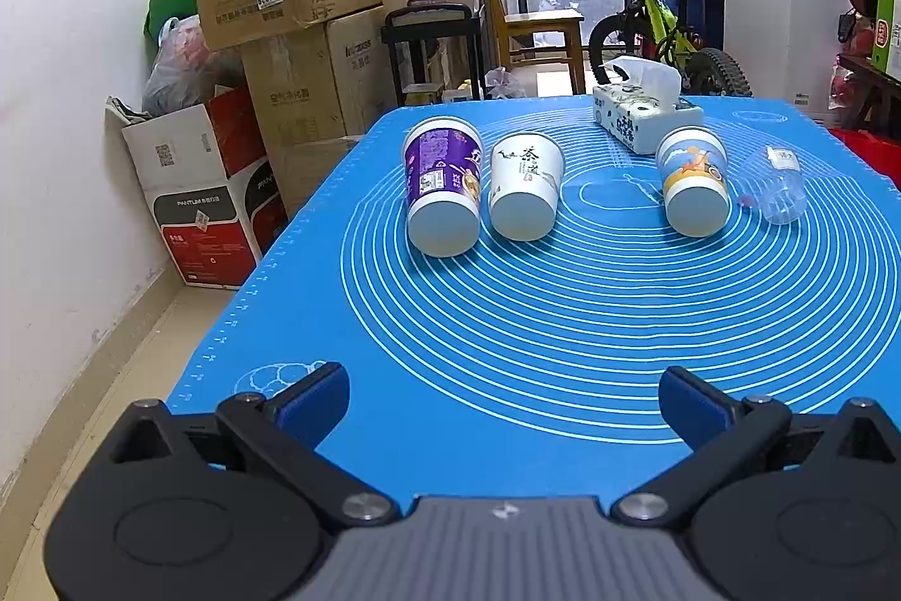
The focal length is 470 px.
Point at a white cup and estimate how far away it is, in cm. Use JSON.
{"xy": [526, 188], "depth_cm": 35.9}
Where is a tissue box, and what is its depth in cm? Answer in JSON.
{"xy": [646, 125], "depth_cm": 48.8}
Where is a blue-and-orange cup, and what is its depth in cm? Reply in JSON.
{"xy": [693, 188], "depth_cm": 34.2}
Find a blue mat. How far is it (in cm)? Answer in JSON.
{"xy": [570, 349], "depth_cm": 28.4}
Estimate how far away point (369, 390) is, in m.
0.27
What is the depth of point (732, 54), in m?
1.70
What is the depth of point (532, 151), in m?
0.39
